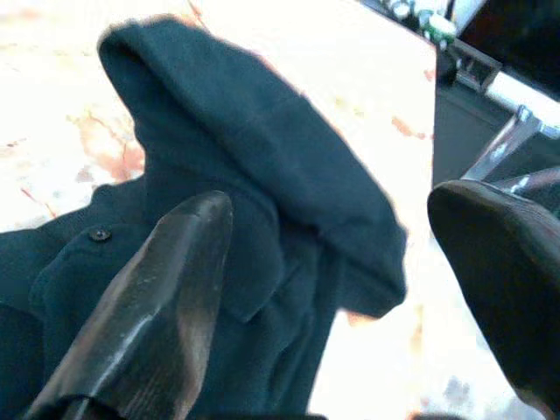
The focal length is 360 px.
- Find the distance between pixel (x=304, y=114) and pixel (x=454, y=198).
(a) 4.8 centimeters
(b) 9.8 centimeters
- b
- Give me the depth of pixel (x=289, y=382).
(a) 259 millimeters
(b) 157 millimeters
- b
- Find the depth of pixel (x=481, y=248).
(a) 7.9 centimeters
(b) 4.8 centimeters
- a
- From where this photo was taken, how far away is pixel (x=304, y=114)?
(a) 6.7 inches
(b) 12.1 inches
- a
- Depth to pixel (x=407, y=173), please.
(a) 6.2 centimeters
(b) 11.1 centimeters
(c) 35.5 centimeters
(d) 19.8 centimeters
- c
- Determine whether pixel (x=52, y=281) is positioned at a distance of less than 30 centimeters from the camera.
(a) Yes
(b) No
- a
